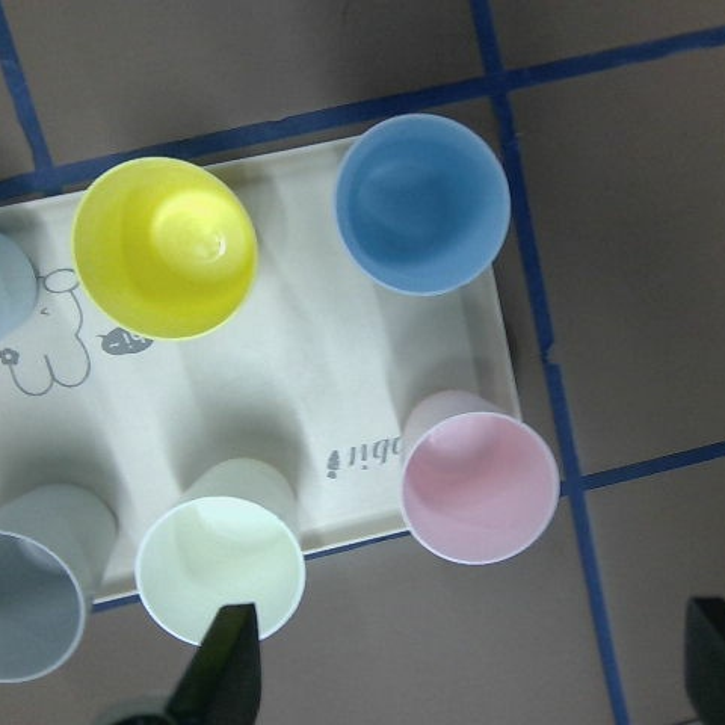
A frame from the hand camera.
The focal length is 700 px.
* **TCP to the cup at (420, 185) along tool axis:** 8.6 inches.
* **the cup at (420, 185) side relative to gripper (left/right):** Left.
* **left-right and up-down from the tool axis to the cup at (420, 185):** Left 0.4 inches and up 5.0 inches.
